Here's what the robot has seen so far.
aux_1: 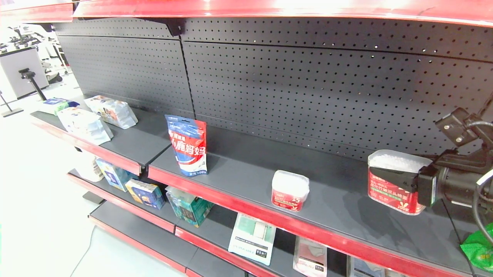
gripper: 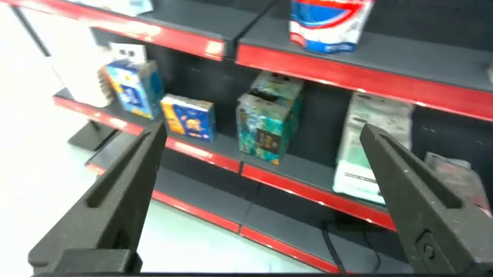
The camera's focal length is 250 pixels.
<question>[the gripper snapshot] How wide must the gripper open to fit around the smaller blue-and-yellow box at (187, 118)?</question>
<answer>I'd put it at 16 cm.</answer>
